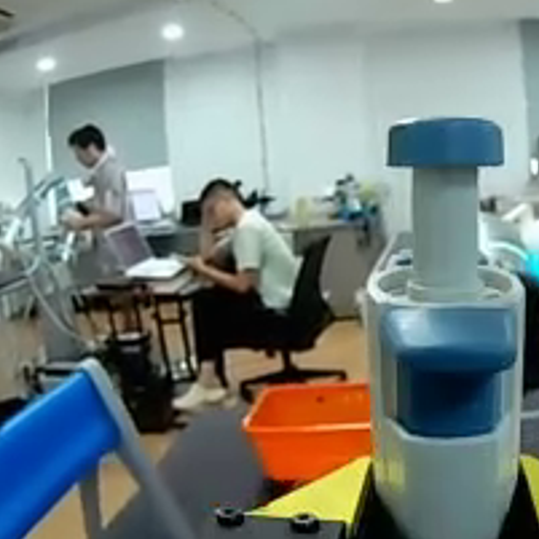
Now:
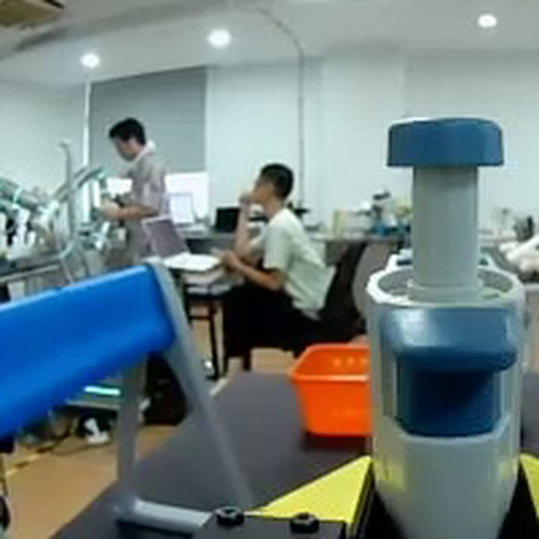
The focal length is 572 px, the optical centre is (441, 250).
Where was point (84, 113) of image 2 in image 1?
[44, 116]
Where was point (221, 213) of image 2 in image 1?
[186, 206]
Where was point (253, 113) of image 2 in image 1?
[212, 103]
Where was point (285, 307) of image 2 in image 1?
[256, 307]
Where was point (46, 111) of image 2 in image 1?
[7, 117]
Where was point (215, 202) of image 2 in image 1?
[180, 196]
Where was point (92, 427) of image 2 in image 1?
hidden
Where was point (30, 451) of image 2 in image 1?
hidden
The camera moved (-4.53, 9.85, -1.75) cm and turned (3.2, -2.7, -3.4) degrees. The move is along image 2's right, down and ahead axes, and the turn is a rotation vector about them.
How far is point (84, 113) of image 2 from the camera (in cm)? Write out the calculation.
In image 1: (44, 116)
Lens distortion: too large to triangulate
Depth by eye ≈ 568.6 cm
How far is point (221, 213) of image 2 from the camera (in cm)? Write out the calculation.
In image 1: (186, 206)
Lens distortion: too large to triangulate
Depth by eye ≈ 539.5 cm
